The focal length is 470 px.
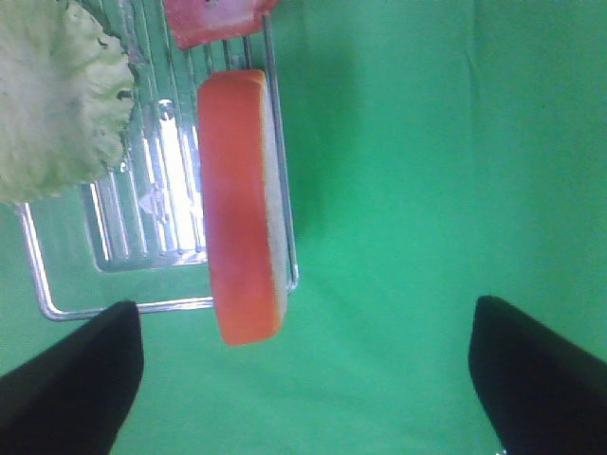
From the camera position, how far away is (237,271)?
143mm

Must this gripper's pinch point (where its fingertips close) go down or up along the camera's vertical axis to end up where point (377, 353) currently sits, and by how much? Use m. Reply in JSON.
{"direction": "down", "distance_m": 0.061}

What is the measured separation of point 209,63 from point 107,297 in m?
0.156

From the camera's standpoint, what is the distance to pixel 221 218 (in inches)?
5.48

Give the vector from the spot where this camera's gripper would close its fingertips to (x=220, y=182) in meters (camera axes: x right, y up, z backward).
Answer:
(-0.024, 0.040, -0.017)

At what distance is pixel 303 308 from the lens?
0.300 metres

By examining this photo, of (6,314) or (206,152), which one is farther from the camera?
(6,314)

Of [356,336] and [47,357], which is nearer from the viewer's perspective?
[47,357]

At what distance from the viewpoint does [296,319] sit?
30.1 cm

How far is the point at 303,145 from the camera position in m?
0.275

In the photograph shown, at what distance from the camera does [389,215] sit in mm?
285

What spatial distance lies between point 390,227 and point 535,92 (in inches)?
4.35

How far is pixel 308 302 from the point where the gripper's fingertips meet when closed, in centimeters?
18.0

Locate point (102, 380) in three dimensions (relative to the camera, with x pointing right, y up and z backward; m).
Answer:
(-0.041, -0.034, -0.097)

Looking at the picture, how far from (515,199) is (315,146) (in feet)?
0.402

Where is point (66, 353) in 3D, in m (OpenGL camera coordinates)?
(-0.045, -0.027, -0.091)

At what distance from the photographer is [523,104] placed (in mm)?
269

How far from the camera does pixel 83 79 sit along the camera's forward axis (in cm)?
26.0

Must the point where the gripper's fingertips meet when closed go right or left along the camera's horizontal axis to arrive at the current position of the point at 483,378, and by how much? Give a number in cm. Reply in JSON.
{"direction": "right", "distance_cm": 4.3}

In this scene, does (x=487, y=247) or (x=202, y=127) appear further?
(x=487, y=247)

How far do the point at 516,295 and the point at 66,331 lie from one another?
0.283m

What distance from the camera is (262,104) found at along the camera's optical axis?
0.491 ft

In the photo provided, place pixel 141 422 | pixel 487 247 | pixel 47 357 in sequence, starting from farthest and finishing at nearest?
pixel 141 422 → pixel 487 247 → pixel 47 357

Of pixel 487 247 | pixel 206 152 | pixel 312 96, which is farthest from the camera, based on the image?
pixel 487 247

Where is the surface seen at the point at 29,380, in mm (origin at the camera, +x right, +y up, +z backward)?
(-47, -29, -82)

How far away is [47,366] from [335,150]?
8.26 inches

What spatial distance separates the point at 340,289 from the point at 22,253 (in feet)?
0.639
